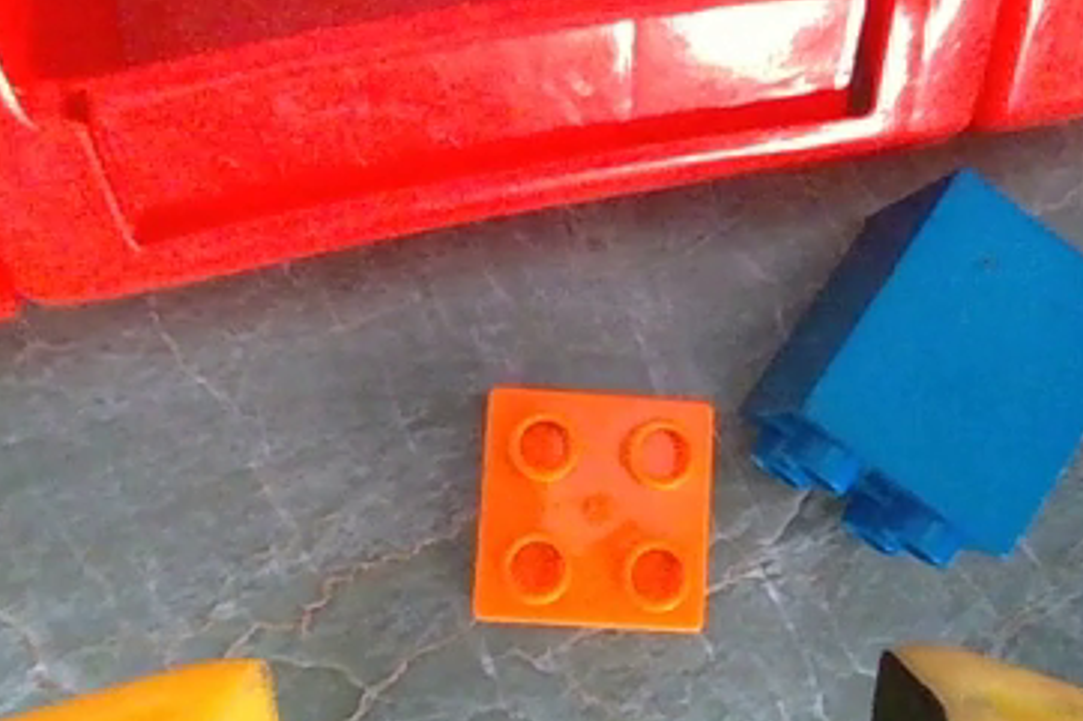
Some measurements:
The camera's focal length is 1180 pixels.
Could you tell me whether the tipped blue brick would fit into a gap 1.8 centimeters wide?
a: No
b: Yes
a
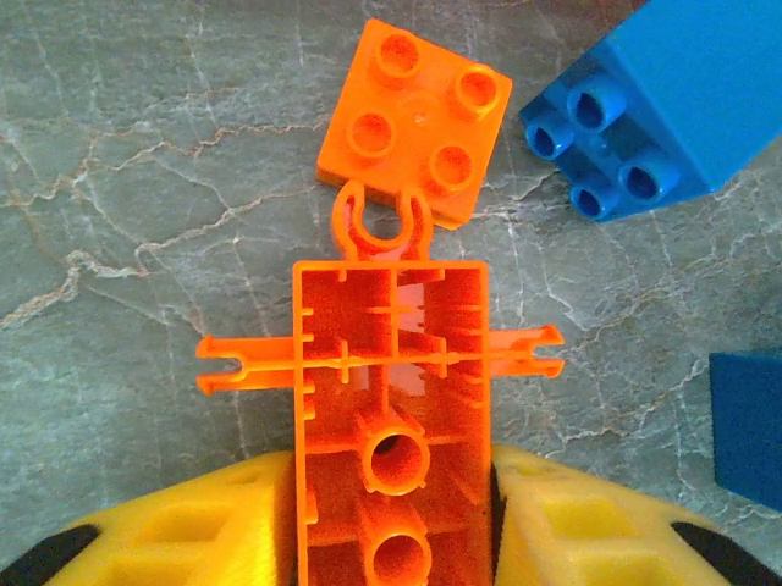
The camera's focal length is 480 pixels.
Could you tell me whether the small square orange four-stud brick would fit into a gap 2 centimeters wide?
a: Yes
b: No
b
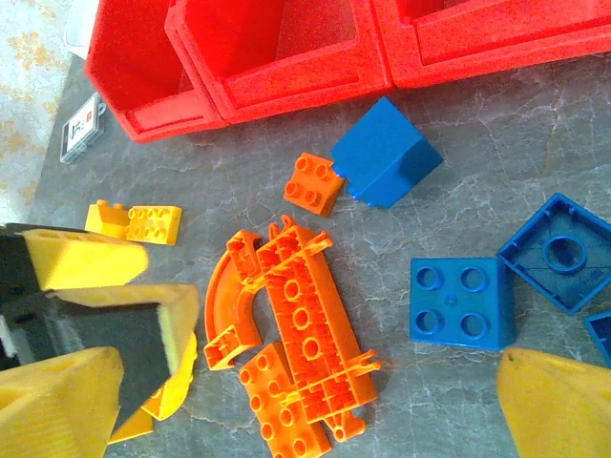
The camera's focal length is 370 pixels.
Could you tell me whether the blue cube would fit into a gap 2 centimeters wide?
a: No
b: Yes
a
